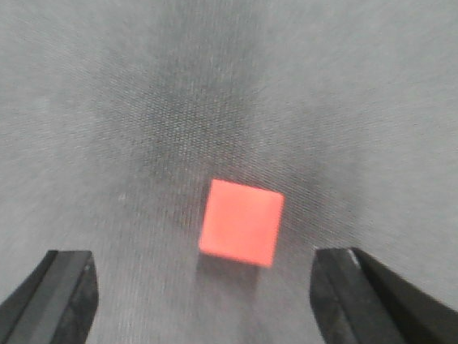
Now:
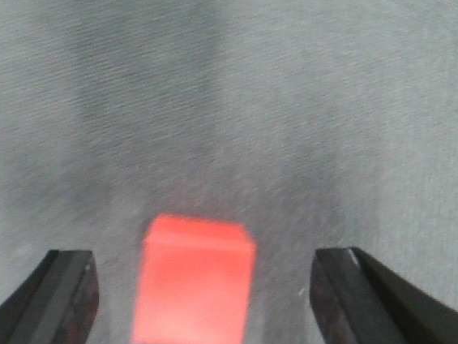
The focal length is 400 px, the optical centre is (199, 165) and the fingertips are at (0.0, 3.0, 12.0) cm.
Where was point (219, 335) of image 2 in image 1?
[256, 254]
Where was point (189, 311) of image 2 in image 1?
[237, 236]
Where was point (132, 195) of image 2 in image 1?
[200, 167]
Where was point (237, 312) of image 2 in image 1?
[269, 241]
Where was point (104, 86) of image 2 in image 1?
[185, 93]
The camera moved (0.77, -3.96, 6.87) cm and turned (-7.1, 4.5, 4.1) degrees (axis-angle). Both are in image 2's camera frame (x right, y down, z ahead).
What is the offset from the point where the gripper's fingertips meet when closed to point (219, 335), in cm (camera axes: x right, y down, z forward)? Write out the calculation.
Same point in image 1: (256, 254)
Lens distortion: small
Corrected for the turn = (256, 254) rotated by (7.1, -4.5, -4.1) degrees = (228, 200)
Disparity in y = 200 - 335 = -135 px
Pixels from centre = 200 - 165 = 35 px
Depth = (focal length * move down - pixels from centre * move ahead) / disparity = (400 * (-3.96) - 35 * 6.87) / (-135) = (-1584 - 240.45) / (-135) = -1824.45 / (-135) = 13.5 cm
Right of the camera = (x - centre x) * depth / focal length = (219 - 199) * 13.5 / 400 = 0.7 cm
Down from the camera = (y - centre y) * depth / focal length = (335 - 165) * 13.5 / 400 = 5.7 cm
Offset = (right, down, depth) - fingertips = (0.7, 5.7, 13.5) - (0.0, 3.0, 12.0) = (0.7, 2.7, 1.5) cm
Between the fingers? no
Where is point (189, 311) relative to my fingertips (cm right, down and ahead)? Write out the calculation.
Same point in image 1: (237, 236)
Lens distortion: small
Corrected for the turn = (237, 236) rotated by (7.1, -4.5, -4.1) degrees = (208, 184)
Disparity in y = 184 - 311 = -127 px
Pixels from centre = 184 - 165 = 19 px
Depth = (focal length * move down - pixels from centre * move ahead) / disparity = (400 * (-3.96) - 19 * 6.87) / (-127) = (-1584 - 130.53) / (-127) = -1714.53 / (-127) = 13.5 cm
Right of the camera = (x - centre x) * depth / focal length = (189 - 199) * 13.5 / 400 = -0.3 cm
Down from the camera = (y - centre y) * depth / focal length = (311 - 165) * 13.5 / 400 = 4.9 cm
Offset = (right, down, depth) - fingertips = (-0.3, 4.9, 13.5) - (0.0, 3.0, 12.0) = (-0.3, 1.9, 1.5) cm
Between the fingers? no
